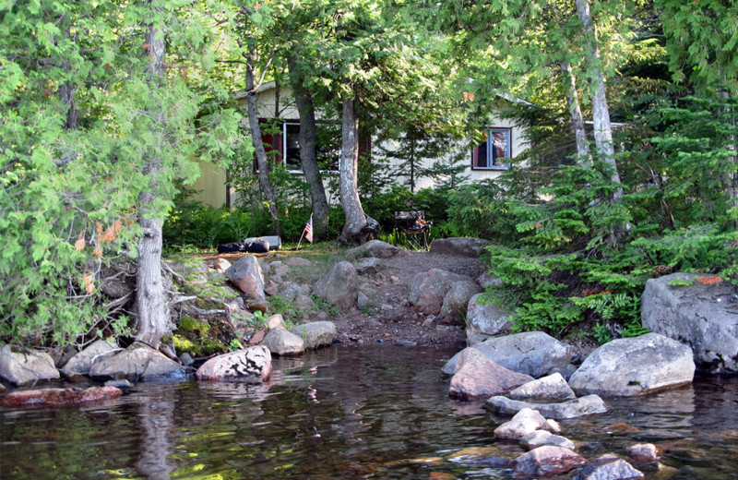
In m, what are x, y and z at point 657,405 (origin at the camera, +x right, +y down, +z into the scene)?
(3.22, 1.85, 8.09)

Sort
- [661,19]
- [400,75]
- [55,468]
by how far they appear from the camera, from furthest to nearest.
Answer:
[400,75] → [661,19] → [55,468]

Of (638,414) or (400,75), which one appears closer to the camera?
(638,414)

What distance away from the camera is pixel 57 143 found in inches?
350

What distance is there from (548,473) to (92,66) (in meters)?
7.71

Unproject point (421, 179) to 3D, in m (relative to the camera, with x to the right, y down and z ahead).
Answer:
(1.59, -1.84, 22.11)

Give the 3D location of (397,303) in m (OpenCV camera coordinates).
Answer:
(0.56, 1.26, 14.45)

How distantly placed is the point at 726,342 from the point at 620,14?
5741 millimetres

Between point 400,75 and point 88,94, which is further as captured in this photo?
point 400,75

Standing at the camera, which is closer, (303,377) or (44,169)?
(44,169)

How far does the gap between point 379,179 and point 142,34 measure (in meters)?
10.3

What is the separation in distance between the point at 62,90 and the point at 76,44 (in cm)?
148

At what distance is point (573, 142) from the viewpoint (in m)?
13.0

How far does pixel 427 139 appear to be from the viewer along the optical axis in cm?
1883

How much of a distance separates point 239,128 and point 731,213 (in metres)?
6.85

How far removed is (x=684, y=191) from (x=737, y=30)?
89.7 inches

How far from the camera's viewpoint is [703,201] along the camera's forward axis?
421 inches

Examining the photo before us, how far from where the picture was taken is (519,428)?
679 centimetres

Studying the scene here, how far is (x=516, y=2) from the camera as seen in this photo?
11289 mm

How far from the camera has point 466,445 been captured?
657 cm

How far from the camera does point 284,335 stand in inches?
468

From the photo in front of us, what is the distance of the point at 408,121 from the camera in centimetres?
1614

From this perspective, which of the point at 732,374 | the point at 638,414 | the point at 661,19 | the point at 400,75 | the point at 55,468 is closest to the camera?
the point at 55,468
